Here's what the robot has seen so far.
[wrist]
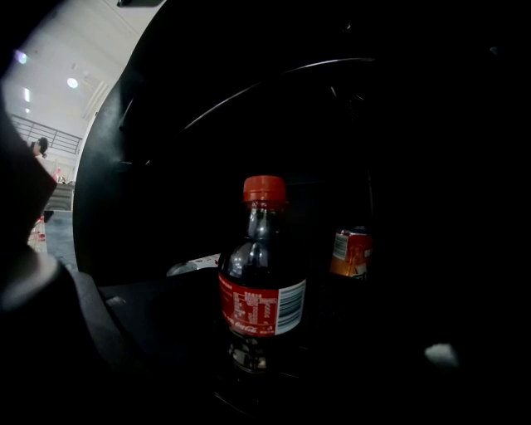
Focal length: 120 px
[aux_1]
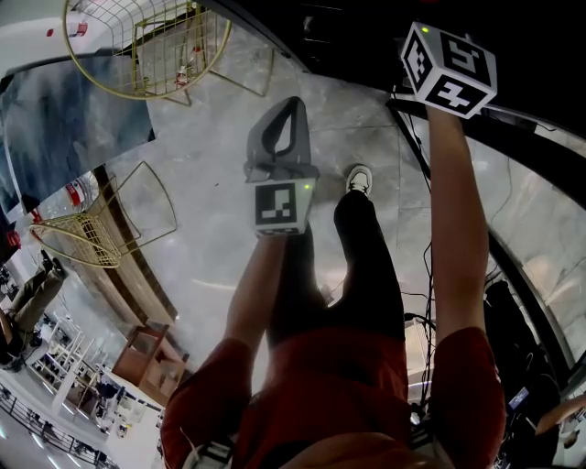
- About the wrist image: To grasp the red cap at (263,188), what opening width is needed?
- 15 millimetres.
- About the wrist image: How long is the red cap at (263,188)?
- 26 millimetres.
